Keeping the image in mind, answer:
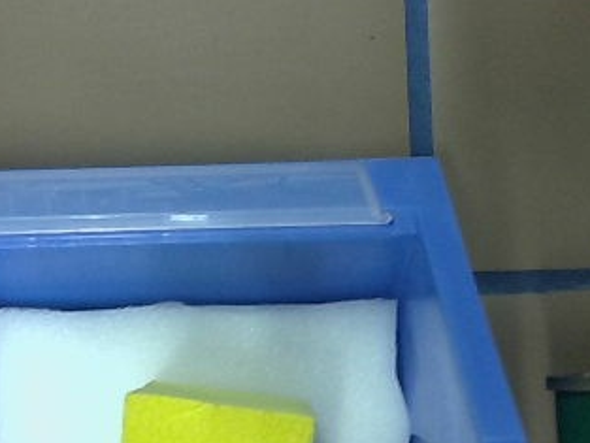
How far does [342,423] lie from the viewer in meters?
0.325

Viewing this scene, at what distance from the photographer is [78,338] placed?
1.079 ft

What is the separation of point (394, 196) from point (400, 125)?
0.077 meters

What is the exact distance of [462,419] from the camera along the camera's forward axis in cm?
24.2

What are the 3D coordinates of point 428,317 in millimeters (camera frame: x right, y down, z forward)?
(43, 31, 282)

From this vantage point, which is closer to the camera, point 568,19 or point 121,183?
point 121,183

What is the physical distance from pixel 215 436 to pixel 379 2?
0.208 meters

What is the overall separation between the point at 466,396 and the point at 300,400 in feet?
0.336

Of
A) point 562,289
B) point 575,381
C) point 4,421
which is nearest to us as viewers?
point 575,381

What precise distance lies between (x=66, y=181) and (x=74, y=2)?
0.343 ft

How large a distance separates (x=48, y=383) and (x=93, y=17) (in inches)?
6.24

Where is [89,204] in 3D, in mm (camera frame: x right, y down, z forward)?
(-72, -6, 305)

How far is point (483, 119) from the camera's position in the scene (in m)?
0.376

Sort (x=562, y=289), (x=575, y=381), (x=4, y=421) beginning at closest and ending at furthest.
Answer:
1. (x=575, y=381)
2. (x=4, y=421)
3. (x=562, y=289)

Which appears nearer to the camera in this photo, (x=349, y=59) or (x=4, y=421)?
(x=4, y=421)

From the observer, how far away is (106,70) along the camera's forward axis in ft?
1.238

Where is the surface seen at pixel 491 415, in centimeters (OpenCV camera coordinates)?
(5.2, 5.1, 22.9)

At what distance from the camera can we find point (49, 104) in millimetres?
375

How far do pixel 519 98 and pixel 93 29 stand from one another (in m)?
0.185

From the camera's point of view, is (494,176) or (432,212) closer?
(432,212)

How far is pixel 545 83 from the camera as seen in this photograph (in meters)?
0.378

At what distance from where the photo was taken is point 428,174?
1.036 feet

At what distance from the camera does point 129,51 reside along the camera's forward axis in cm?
37.8
